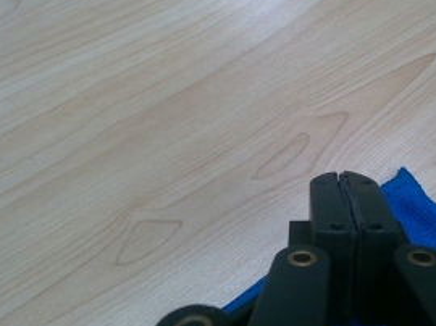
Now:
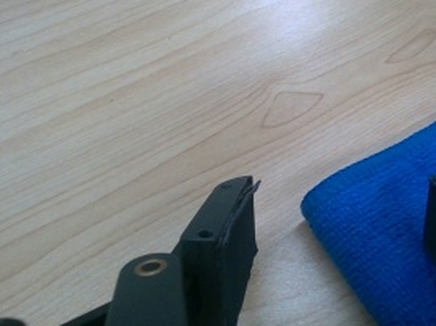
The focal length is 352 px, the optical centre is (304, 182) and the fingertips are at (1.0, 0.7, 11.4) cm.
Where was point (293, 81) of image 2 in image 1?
[154, 207]
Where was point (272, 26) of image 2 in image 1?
[141, 139]
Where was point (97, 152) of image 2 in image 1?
out of view
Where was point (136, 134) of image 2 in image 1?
out of view
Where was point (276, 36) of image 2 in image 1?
[144, 151]
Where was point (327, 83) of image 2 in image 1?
[188, 207]
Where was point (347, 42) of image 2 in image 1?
[217, 155]
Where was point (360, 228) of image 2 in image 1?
out of view
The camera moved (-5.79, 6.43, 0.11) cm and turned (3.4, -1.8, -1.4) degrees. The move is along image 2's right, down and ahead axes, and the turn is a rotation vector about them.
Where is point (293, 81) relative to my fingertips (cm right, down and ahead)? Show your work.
Match in image 1: (154, 207)
Lens distortion: small
Corrected for the turn = (154, 207) rotated by (-3.4, 1.8, 1.4) degrees = (165, 224)
Parallax in y = 224 − 81 = 143 px
Pixels from centre = 224 − 182 = 42 px
Depth = (focal length × move down − pixels from centre × move ahead) ÷ parallax = (352 × 6.43 − 42 × 0.11) ÷ 143 = (2263.36 − 4.62) ÷ 143 = 2258.74 ÷ 143 = 15.8 cm
Right of the camera = (x − centre x) × depth ÷ focal length = (293 − 304) × 15.8 ÷ 352 = -0.5 cm
Down from the camera = (y − centre y) × depth ÷ focal length = (81 − 182) × 15.8 ÷ 352 = -4.5 cm
From the fingertips = (right, down, depth) − fingertips = (-0.5, -4.5, 15.8) − (1.0, 0.7, 11.4) = (-1.5, -5.2, 4.4) cm
Would closing now pinch that exact spot? no
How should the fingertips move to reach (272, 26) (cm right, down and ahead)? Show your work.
Match in image 1: (141, 139)
Lens distortion: small
Corrected for the turn = (141, 139) rotated by (-3.4, 1.8, 1.4) degrees = (156, 157)
Parallax in y = 157 − 26 = 131 px
Pixels from centre = 157 − 182 = -25 px
Depth = (focal length × move down − pixels from centre × move ahead) ÷ parallax = (352 × 6.43 − (-25) × 0.11) ÷ 131 = (2263.36 − (-2.75)) ÷ 131 = 2266.11 ÷ 131 = 17.3 cm
Right of the camera = (x − centre x) × depth ÷ focal length = (272 − 304) × 17.3 ÷ 352 = -1.6 cm
Down from the camera = (y − centre y) × depth ÷ focal length = (26 − 182) × 17.3 ÷ 352 = -7.7 cm
From the fingertips = (right, down, depth) − fingertips = (-1.6, -7.7, 17.3) − (1.0, 0.7, 11.4) = (-2.6, -8.4, 5.9) cm
Would closing now pinch that exact spot? no
